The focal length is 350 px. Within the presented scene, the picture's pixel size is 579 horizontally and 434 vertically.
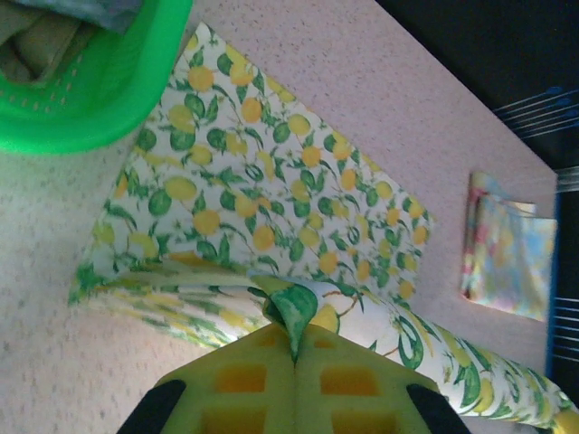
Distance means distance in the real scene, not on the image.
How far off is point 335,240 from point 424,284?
6.51 inches

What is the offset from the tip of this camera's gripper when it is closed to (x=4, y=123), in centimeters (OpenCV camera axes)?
(-13.0, -7.6, 6.5)

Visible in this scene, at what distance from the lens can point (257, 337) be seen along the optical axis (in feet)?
0.268

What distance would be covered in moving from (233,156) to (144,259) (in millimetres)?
120

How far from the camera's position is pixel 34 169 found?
241 mm

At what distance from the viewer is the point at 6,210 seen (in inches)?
9.09

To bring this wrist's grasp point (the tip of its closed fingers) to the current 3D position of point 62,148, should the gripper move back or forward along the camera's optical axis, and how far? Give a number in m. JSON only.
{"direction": "forward", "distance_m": 0.078}

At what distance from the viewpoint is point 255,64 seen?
13.61 inches

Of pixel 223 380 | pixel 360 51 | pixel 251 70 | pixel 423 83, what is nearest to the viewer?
pixel 223 380

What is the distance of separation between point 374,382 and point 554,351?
81.3 cm

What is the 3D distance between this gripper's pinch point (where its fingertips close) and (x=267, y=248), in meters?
0.245

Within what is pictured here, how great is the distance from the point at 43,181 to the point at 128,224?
0.062 metres

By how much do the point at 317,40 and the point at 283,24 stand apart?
0.146 feet

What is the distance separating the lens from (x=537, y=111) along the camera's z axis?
59.2cm

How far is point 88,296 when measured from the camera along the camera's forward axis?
0.251m

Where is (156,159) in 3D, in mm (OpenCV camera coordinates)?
(-109, -46, 286)

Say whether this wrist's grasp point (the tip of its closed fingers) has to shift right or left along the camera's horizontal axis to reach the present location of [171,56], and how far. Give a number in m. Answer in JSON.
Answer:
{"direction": "left", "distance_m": 0.070}

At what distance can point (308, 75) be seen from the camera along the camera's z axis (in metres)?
0.382

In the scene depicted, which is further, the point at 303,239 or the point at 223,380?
the point at 303,239

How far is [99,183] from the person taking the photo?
0.262 metres

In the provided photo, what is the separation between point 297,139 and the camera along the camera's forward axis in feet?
1.202

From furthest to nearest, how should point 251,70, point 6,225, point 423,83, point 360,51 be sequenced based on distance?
point 423,83
point 360,51
point 251,70
point 6,225

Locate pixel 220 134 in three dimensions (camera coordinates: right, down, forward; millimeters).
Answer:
(-63, -75, 320)

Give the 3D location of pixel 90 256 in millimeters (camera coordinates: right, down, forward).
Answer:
(-145, 29, 255)

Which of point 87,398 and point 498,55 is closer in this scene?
point 87,398

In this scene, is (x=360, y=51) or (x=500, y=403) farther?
(x=360, y=51)

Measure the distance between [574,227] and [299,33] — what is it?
2.302 feet
